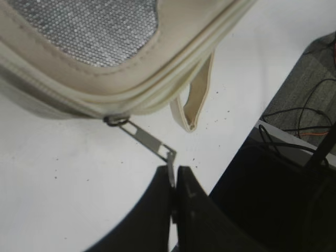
How far back from the lens is point [327, 83] in cm? -> 171.0
Of point [274, 108] and point [30, 157], which lies nearer to the camera? -> point [30, 157]
Point [255, 25] and point [24, 137]: which of them is farther from the lens? -> point [255, 25]
Range to point [126, 194] in cm? -> 24.8
Estimate depth: point [21, 240]. [cm] -> 22.3
